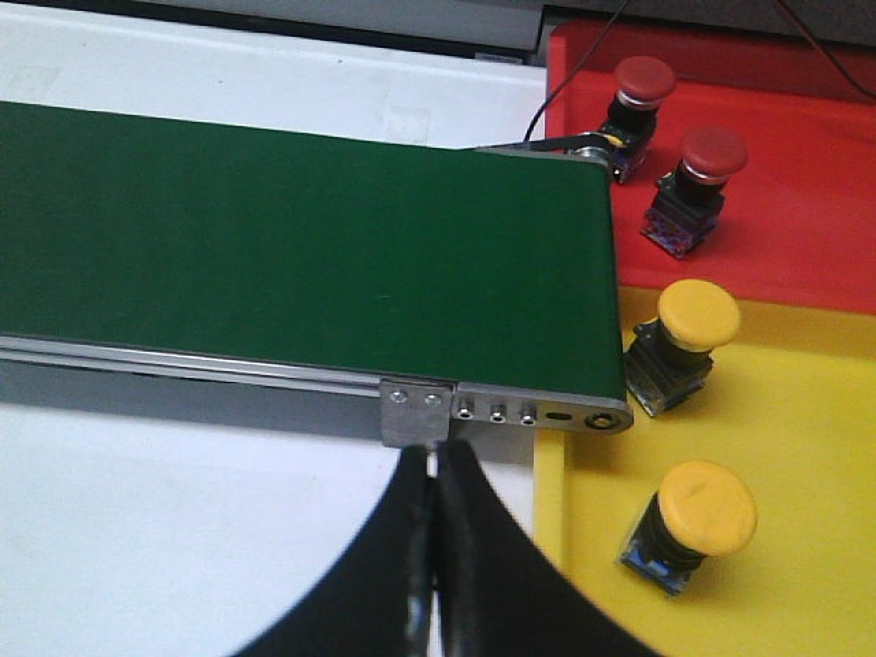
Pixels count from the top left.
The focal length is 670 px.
Input: The red tray at pixel <791, 242> or the yellow button at pixel <706, 505>, farther from camera?
Output: The red tray
Input: How much jaw opening does the red button at pixel <646, 78> require?
Output: 3.5 centimetres
Input: Straight-line distance, the red button at pixel <646, 78> to the yellow button at pixel <706, 505>?
Output: 26.6 centimetres
